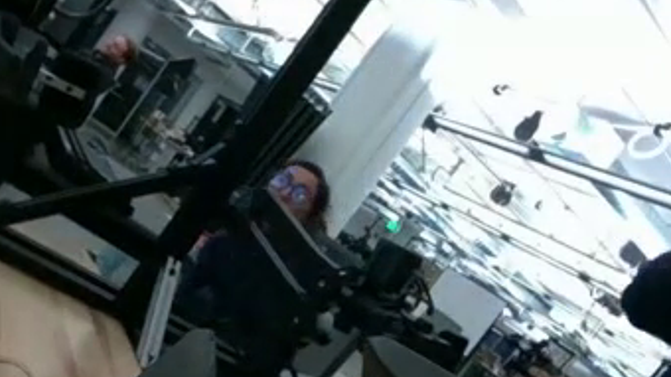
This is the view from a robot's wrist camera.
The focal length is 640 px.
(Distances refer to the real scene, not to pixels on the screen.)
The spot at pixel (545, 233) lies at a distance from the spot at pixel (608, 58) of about 38.2in.
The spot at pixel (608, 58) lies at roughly 144.5in from the camera.
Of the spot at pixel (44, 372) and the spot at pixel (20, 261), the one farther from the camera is the spot at pixel (20, 261).
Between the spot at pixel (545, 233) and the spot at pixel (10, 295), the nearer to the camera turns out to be the spot at pixel (10, 295).
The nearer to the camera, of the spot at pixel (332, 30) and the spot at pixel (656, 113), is the spot at pixel (332, 30).
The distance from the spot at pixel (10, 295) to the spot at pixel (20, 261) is 3.2in.
